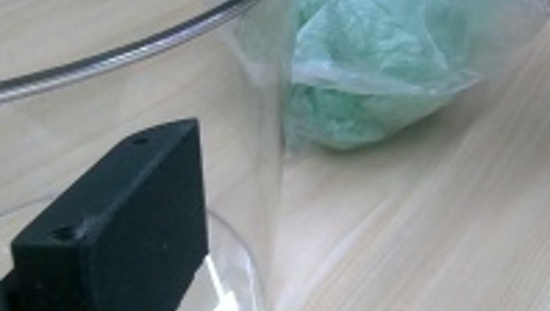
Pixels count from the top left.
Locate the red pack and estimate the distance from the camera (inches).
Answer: red pack not found
Locate the bag and estimate the distance from the camera (inches).
Answer: [401, 18], 10.6 inches
